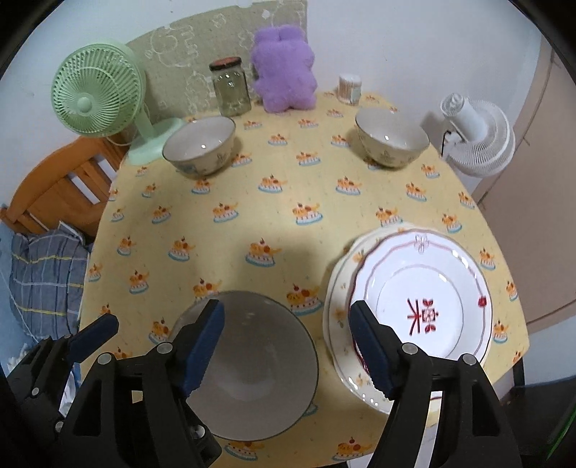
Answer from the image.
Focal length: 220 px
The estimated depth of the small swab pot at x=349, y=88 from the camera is 16.4 inches.
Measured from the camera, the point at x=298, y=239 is 11.0 inches away.
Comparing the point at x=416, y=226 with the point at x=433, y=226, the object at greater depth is the point at x=433, y=226.
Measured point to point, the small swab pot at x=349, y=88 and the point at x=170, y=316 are 22.7 inches apart.
